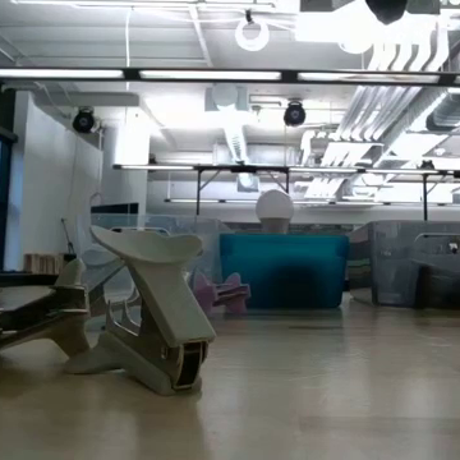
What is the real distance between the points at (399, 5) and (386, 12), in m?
0.012
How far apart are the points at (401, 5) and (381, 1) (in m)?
0.030
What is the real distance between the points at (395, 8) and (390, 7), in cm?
0.7
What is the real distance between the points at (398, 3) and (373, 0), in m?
0.036
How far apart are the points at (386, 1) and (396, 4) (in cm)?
1.0
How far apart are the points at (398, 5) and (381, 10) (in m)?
0.016
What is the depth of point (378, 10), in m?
0.407
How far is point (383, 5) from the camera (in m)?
0.382
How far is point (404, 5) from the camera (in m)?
0.391
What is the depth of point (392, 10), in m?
0.388
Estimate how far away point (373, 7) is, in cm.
40.9
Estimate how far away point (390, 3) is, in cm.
37.6
